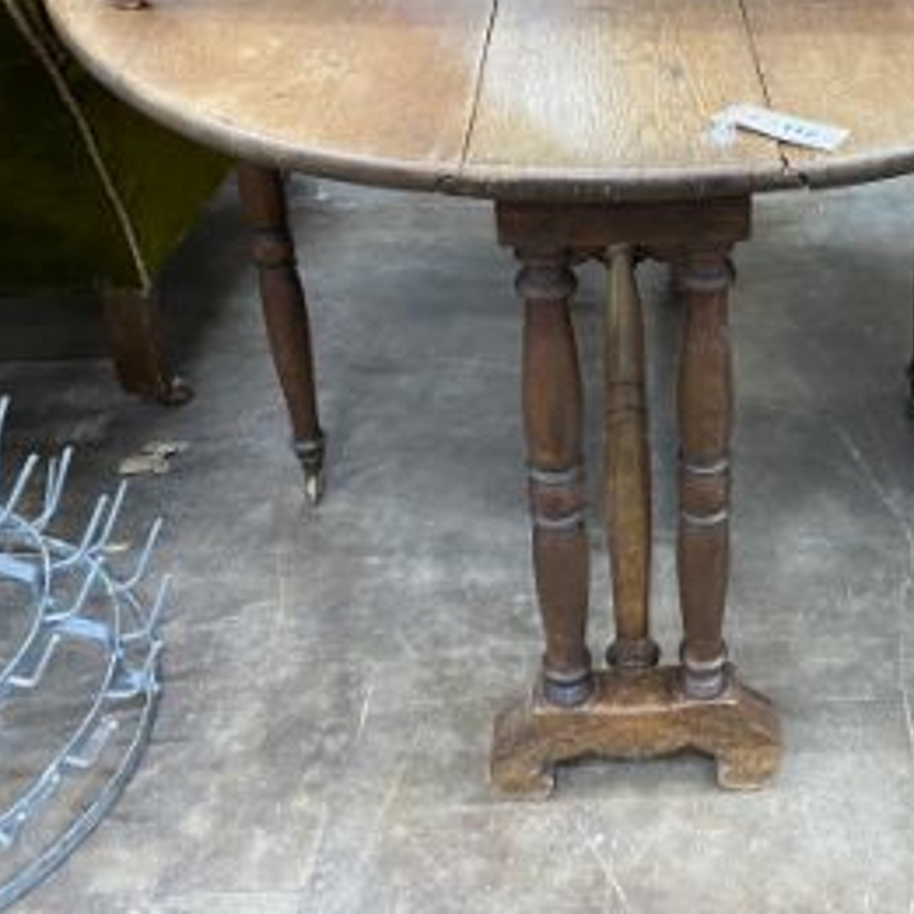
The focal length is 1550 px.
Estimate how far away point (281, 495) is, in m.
2.13
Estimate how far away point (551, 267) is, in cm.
135.6
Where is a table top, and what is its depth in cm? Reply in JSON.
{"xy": [604, 1], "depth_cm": 143.4}
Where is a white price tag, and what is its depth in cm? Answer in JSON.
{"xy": [775, 127], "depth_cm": 121.0}
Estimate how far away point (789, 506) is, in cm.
213.5
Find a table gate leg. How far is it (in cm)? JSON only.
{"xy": [562, 555], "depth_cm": 154.1}
